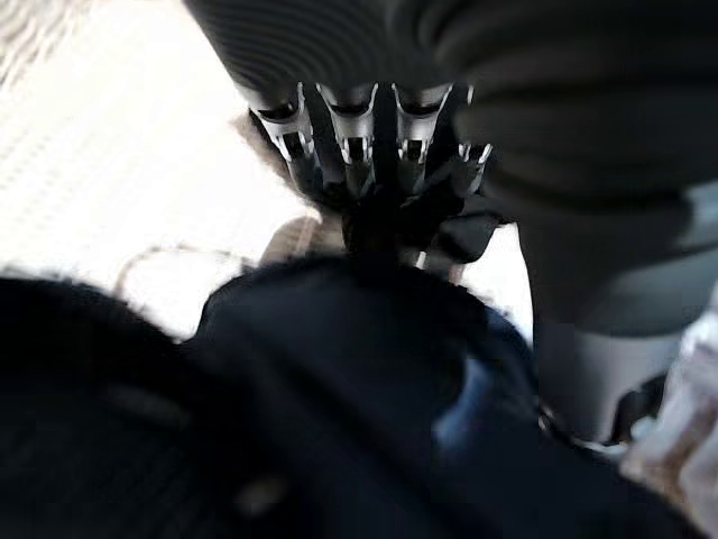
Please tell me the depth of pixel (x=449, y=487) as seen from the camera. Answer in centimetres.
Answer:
9.0 centimetres.
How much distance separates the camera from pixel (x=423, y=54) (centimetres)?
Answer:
6.3 centimetres.
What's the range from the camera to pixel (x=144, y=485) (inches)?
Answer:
2.8 inches.
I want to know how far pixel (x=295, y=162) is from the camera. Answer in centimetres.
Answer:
16.0 centimetres.
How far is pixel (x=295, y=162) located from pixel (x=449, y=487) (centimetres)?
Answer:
14.0 centimetres.
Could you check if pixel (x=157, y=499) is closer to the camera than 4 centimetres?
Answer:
No.
